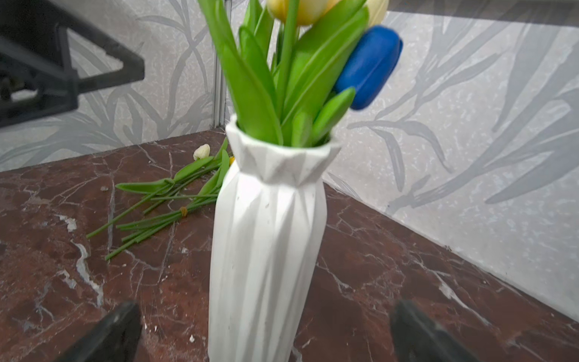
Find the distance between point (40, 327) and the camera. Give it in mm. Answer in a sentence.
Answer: The distance between the lens and point (40, 327) is 251 mm.
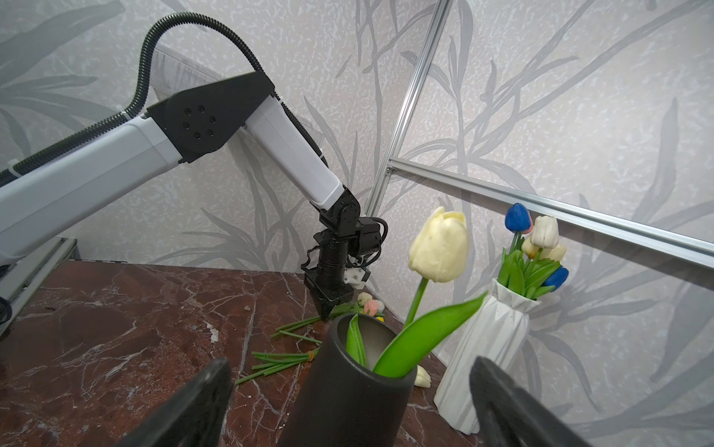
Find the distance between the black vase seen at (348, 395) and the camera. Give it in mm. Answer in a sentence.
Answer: The distance between the lens and the black vase seen at (348, 395) is 166 mm.
